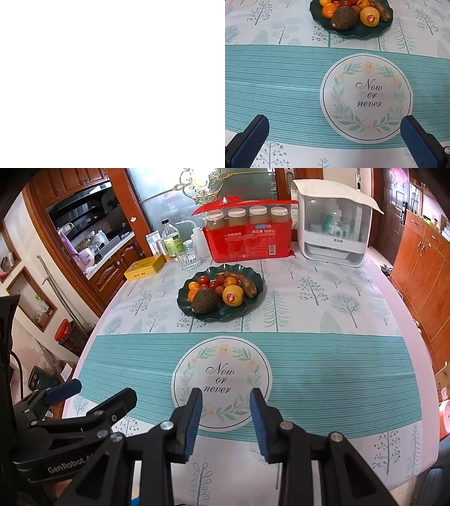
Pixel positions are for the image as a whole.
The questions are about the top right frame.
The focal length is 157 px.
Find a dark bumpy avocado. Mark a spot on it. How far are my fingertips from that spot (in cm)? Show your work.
Where the fingertips would meet: pixel (332, 113), depth ~ 13.1 cm
Dark bumpy avocado: pixel (343, 18), depth ~ 35.9 cm
Ahead = object depth - fingertip depth = 35.9 - 13.1 = 22.8 cm
Right of the fingertips ~ 2.6 cm
Down from the fingertips ~ -16.3 cm
Straight-line distance = sqrt(ahead**2 + right**2 + down**2) = sqrt(22.8**2 + 2.6**2 + (-16.3)**2) = 28.1 cm
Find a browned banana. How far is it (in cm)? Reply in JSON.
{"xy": [378, 7], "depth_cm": 40.7}
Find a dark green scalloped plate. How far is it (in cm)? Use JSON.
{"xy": [369, 33], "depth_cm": 38.9}
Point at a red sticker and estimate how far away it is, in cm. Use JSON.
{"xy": [369, 17], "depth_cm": 37.4}
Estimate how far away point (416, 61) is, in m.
0.368
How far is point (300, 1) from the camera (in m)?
0.473
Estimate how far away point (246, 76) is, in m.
0.337
